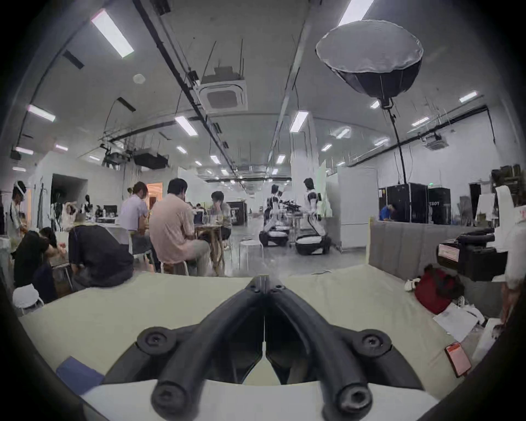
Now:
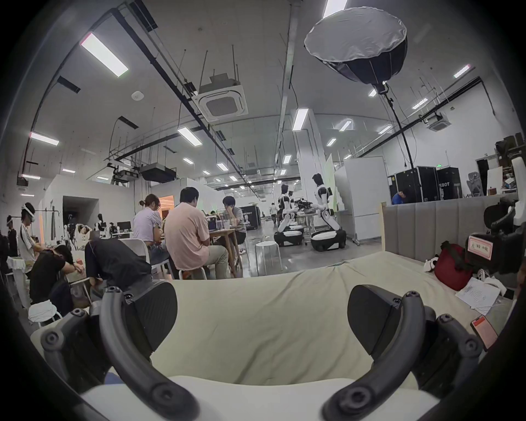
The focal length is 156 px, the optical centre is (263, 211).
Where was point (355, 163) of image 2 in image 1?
[348, 172]
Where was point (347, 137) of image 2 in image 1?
[343, 144]
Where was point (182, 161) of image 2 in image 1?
[175, 149]
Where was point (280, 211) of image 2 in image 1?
[268, 210]
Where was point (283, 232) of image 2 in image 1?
[269, 232]
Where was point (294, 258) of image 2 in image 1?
[276, 259]
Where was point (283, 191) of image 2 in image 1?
[273, 191]
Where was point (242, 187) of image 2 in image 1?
[232, 181]
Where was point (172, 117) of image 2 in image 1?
[171, 104]
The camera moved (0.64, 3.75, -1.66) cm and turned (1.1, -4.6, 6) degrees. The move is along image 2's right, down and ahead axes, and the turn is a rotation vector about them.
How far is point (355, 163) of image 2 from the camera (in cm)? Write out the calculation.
Match in image 1: (348, 172)
Lens distortion: too large to triangulate
Depth by eye ≈ 277.8 cm
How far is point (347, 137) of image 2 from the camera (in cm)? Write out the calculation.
Match in image 1: (343, 144)
Lens distortion: too large to triangulate
Depth by eye ≈ 638.6 cm
